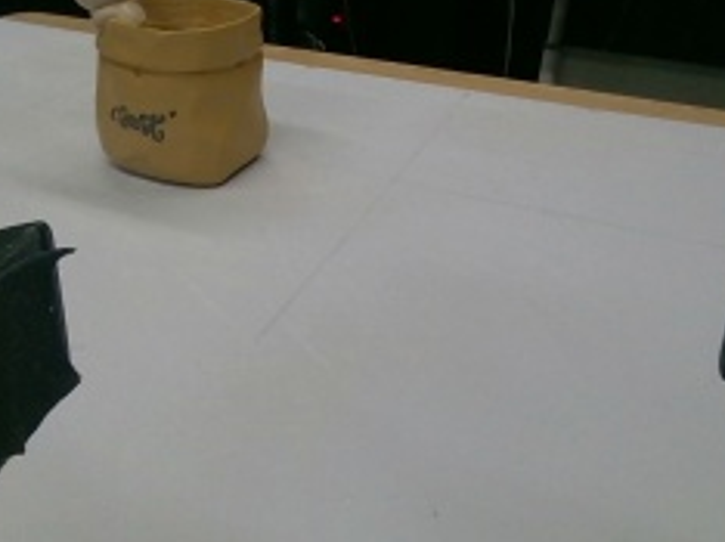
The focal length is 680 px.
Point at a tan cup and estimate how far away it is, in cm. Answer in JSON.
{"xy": [181, 103], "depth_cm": 30.3}
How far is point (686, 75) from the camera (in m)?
1.597
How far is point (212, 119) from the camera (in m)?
0.311
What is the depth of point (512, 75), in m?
1.769
